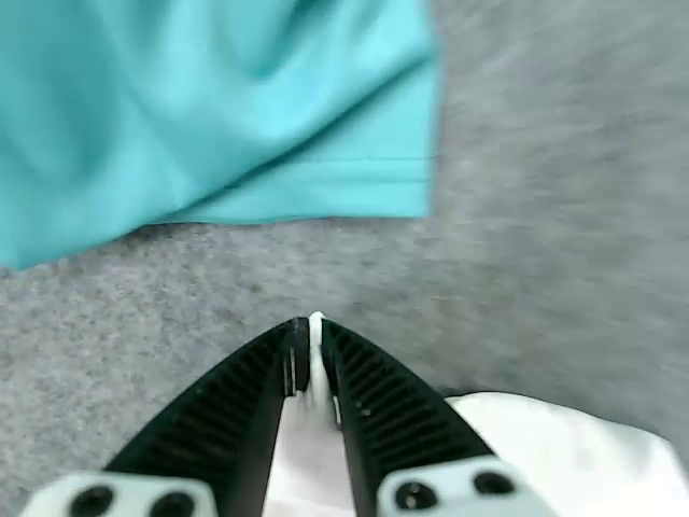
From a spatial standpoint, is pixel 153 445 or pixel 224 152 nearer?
pixel 153 445

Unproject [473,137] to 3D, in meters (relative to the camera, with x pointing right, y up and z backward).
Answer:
(0.047, 0.038, -0.162)

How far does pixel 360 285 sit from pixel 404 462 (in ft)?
0.321

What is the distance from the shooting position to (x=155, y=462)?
8.1 cm

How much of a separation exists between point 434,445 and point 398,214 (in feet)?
0.305

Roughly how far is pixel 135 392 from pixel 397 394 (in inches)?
4.85

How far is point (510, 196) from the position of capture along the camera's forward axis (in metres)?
0.171

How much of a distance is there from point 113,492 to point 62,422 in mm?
135

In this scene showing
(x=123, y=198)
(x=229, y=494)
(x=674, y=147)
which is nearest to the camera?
(x=229, y=494)

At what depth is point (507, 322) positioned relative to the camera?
190 millimetres

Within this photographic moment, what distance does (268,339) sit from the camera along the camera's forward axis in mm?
122

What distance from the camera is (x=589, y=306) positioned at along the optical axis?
191mm

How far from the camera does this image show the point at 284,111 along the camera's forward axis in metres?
0.142

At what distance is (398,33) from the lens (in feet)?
0.479

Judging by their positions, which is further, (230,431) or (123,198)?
(123,198)

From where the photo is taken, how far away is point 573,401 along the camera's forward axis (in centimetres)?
20.9

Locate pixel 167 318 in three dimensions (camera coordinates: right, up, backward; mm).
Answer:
(-58, -23, -175)

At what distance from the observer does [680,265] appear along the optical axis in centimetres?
18.9

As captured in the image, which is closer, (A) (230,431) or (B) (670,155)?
(A) (230,431)

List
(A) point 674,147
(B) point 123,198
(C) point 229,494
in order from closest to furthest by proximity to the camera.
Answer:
(C) point 229,494
(B) point 123,198
(A) point 674,147

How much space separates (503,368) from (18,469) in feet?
0.639

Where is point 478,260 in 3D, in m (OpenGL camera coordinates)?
(0.053, -0.003, -0.179)

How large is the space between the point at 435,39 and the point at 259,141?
6.3 centimetres
